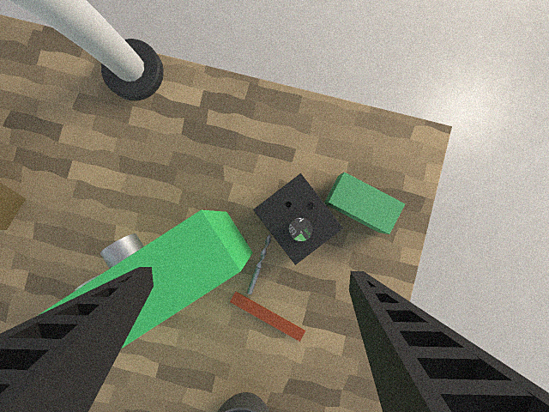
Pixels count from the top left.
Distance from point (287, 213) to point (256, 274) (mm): 119 mm
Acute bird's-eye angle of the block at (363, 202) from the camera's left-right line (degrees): 28°
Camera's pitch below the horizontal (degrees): 88°
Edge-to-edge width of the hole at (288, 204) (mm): 9 mm
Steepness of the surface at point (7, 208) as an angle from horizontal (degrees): 90°
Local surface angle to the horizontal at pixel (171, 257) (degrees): 0°
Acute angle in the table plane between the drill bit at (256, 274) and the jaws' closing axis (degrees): 71°
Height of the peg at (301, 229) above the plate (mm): 21 mm
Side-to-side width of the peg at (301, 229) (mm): 30 mm
